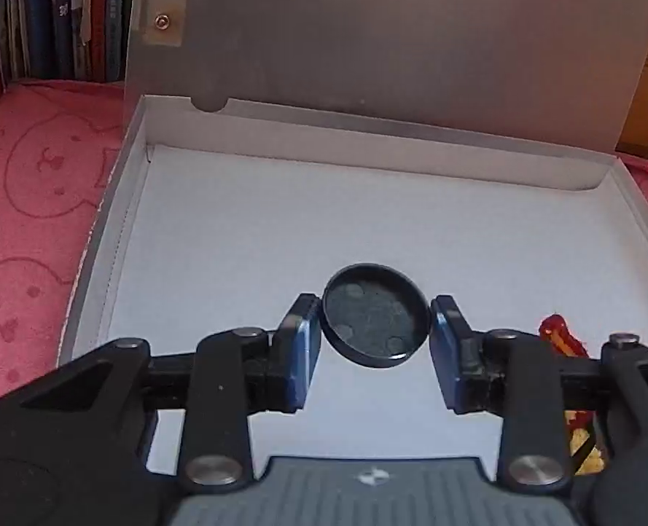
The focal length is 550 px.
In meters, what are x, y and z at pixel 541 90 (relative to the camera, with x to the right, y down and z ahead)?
(0.134, -0.105, 0.306)

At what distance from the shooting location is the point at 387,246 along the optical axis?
0.902 ft

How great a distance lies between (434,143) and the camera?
0.298 m

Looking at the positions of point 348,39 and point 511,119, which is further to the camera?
point 511,119

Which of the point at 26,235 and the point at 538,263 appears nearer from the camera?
the point at 26,235

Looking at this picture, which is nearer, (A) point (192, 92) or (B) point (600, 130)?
(A) point (192, 92)

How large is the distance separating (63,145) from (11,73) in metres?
0.076

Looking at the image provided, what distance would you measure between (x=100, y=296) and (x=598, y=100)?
0.310 metres

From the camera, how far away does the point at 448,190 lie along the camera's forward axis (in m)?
0.310

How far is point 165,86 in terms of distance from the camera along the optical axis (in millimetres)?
280

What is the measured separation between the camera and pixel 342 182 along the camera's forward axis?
298mm

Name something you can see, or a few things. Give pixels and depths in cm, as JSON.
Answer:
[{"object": "black disc", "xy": [374, 325], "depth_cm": 15.0}]

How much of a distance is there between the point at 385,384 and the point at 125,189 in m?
0.149

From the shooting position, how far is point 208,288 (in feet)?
0.793

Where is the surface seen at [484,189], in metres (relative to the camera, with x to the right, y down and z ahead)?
(0.096, -0.043, 0.316)

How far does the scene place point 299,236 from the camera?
270 millimetres

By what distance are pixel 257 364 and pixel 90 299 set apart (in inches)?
4.74

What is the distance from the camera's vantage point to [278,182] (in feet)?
0.951
